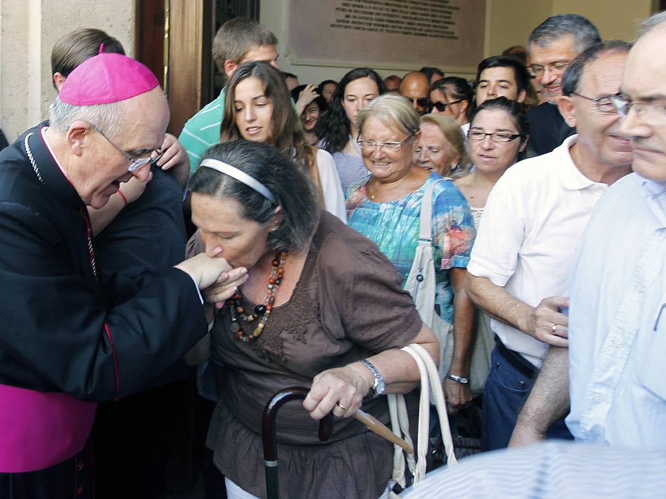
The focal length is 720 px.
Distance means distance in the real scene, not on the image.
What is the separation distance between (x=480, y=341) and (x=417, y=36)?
6392 millimetres

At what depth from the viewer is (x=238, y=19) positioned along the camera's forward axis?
13.4 ft

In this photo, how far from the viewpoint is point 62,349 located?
1.79m

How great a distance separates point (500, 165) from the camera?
358 centimetres

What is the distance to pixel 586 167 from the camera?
2511 millimetres

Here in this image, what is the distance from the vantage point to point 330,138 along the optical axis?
4.69m

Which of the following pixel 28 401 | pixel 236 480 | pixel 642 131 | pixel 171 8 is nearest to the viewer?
pixel 642 131

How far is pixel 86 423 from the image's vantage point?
2.16 metres

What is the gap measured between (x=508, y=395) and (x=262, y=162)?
4.11 ft

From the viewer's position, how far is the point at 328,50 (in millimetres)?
8047

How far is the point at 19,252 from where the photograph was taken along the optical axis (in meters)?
1.77

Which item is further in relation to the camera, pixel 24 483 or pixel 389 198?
pixel 389 198

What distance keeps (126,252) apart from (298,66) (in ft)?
18.8

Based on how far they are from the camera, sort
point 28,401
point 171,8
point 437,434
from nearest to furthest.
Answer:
1. point 28,401
2. point 437,434
3. point 171,8

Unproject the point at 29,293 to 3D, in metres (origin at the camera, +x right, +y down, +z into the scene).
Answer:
(-0.73, 0.11, 1.74)

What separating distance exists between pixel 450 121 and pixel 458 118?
1147 mm

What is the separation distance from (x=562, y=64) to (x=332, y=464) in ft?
8.03

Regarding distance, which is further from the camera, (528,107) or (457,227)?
(528,107)

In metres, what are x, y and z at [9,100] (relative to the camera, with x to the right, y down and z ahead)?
(-1.68, -0.77, 3.73)

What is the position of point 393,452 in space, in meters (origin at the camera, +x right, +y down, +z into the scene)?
(0.19, 0.64, 2.27)

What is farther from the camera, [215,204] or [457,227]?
[457,227]

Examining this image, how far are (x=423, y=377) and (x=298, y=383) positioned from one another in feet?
1.26

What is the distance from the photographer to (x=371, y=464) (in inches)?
87.7
